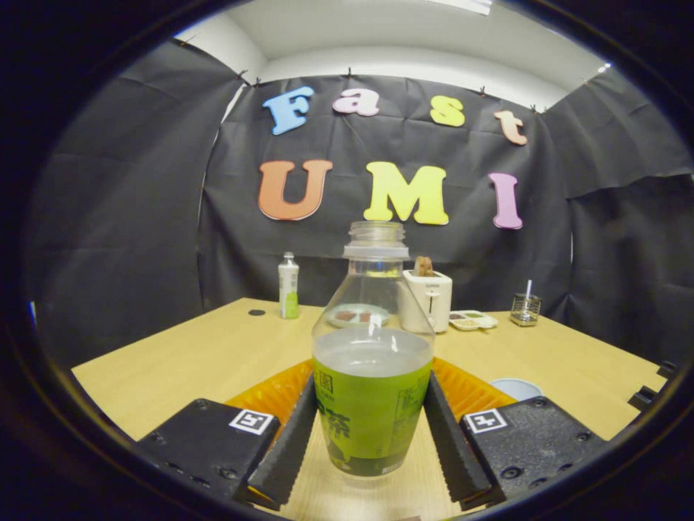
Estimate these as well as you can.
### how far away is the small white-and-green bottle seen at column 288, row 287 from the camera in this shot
27.4 inches

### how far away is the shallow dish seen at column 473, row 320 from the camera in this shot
25.6 inches

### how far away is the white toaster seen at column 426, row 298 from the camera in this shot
22.7 inches

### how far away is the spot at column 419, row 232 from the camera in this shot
35.6 inches

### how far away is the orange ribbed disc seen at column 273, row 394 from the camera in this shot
3.7 inches

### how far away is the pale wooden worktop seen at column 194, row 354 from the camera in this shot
14.1 inches

